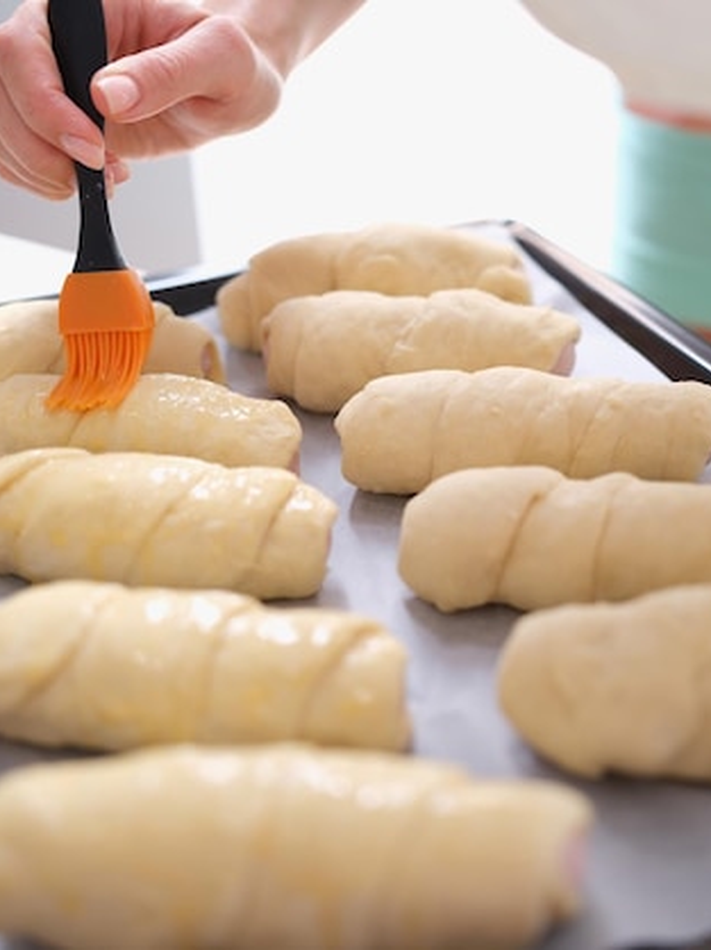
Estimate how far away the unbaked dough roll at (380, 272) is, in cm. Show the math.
Edges: (217, 310), (521, 258)
Real size ≈ 11.5 cm
Apparent size = √((521 − 217)² + (310 − 258)²) = 308 px
Focal length ≈ 2130 px
Distance from the camera = focal length × real size / apparent size = 2130 × 11.5 / 308 = 79.5 cm
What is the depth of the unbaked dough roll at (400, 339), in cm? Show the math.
Edges: (262, 363), (573, 317)
Real size ≈ 10.8 cm
Apparent size = √((573 − 262)² + (363 − 317)²) = 314 px
Distance from the camera = focal length × real size / apparent size = 2130 × 10.8 / 314 = 73.3 cm
